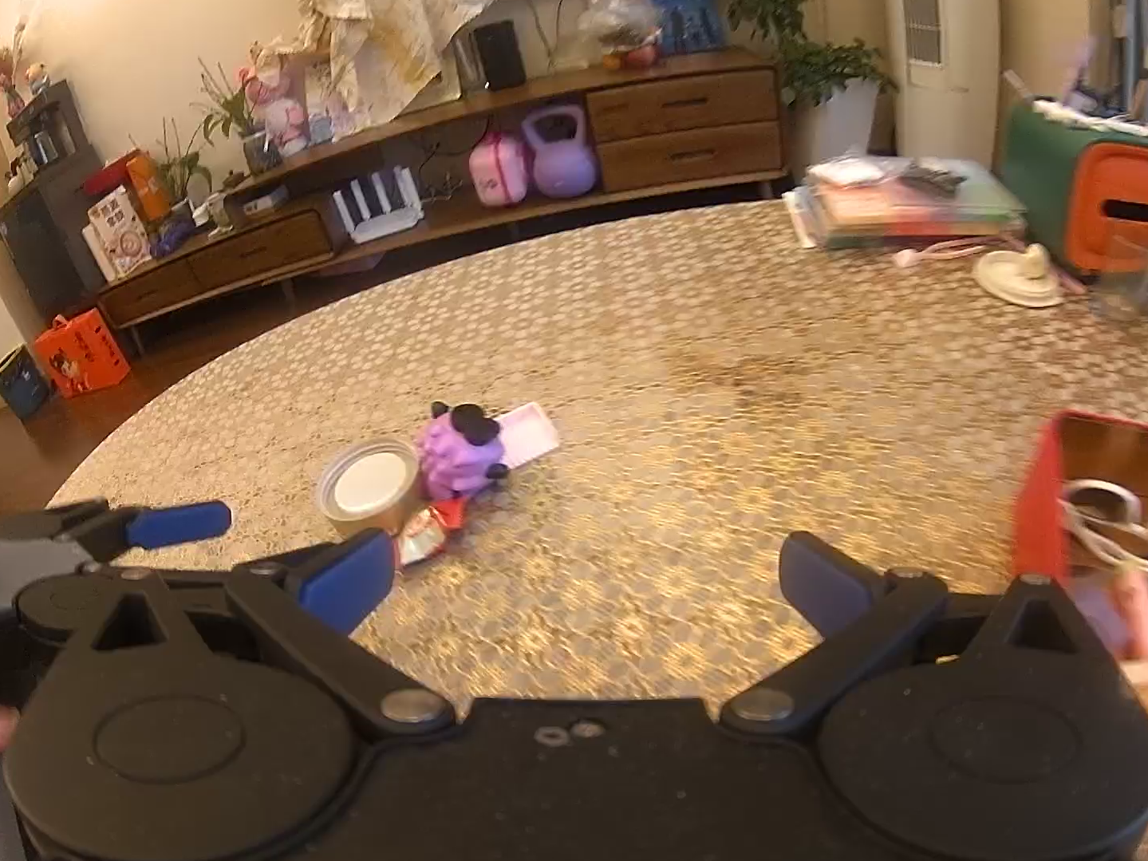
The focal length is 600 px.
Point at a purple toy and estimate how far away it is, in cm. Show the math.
Pixel: (459, 447)
Opposite edges: (452, 408), (469, 495)
Apparent size = √((469 − 452)² + (495 − 408)²) = 89 px
True size ≈ 5.3 cm
Distance = focal length × true size / apparent size = 600 × 5.3 / 89 = 35.7 cm
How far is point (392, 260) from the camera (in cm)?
184.6
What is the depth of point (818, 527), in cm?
29.7
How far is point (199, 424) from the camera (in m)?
0.511
